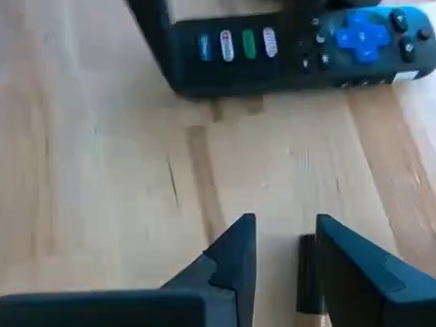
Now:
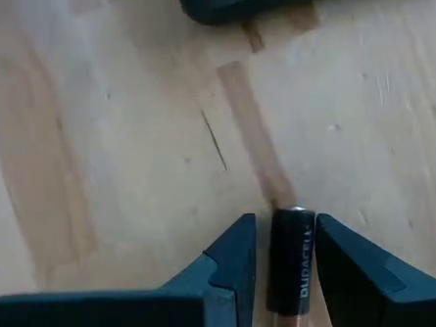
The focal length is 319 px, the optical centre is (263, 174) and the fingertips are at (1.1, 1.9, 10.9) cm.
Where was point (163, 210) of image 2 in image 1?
[121, 228]
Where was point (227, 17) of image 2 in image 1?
[202, 96]
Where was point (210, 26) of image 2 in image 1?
[185, 98]
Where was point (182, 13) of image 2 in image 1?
[169, 87]
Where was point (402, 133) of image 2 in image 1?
[312, 198]
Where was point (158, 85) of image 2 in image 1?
[137, 133]
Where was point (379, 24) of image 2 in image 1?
[305, 119]
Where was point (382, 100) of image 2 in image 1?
[301, 171]
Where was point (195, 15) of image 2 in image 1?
[179, 90]
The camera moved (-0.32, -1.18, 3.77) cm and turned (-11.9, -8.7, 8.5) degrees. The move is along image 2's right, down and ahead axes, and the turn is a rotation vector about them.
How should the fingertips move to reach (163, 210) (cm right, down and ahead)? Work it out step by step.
Same point in image 1: (121, 228)
Lens distortion: small
Corrected for the turn = (121, 228) rotated by (11.9, 8.7, -8.5) degrees = (182, 176)
Parallax in y = 176 − 210 = -34 px
Pixels from centre = 176 − 174 = 2 px
Depth = (focal length × move down − pixels from centre × move ahead) / parallax = (319 × (-1.18) − 2 × 3.77) / (-34) = (-376.42 − 7.54) / (-34) = -383.96 / (-34) = 11.3 cm
Right of the camera = (x − centre x) × depth / focal length = (163 − 263) × 11.3 / 319 = -3.5 cm
Down from the camera = (y − centre y) × depth / focal length = (210 − 174) × 11.3 / 319 = 1.3 cm
From the fingertips = (right, down, depth) − fingertips = (-3.5, 1.3, 11.3) − (1.1, 1.9, 10.9) = (-4.6, -0.6, 0.4) cm
Between the fingers? maybe
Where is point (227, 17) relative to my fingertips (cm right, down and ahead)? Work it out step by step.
Same point in image 1: (202, 96)
Lens distortion: small, but the parallax is too slight for a reliable depth
Depth by eye ≈ 11.3 cm
Right of the camera = (x − centre x) × depth / focal length = (227 − 263) × 11.3 / 319 = -1.3 cm
Down from the camera = (y − centre y) × depth / focal length = (17 − 174) × 11.3 / 319 = -5.6 cm
From the fingertips = (right, down, depth) − fingertips = (-1.3, -5.6, 11.3) − (1.1, 1.9, 10.9) = (-2.4, -7.5, 0.4) cm
Between the fingers? no
